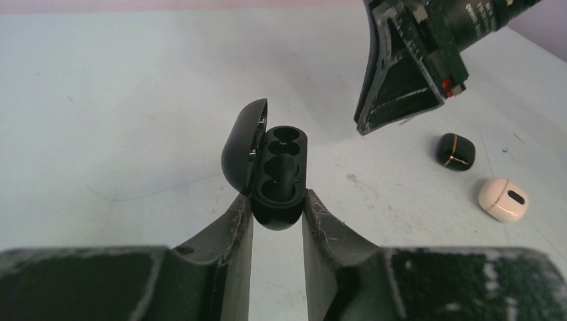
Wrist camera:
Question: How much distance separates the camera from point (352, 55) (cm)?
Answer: Somewhere near 50.7 cm.

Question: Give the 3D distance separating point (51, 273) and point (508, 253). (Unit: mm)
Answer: Straight line: 53 mm.

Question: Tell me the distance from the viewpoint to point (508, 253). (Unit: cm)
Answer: Point (508, 253) sits about 3.4 cm away.

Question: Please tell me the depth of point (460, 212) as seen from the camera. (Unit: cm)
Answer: The depth is 31.7 cm.

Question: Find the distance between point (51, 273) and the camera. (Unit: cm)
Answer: About 3.2 cm.

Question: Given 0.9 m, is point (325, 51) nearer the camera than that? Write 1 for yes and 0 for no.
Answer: 1

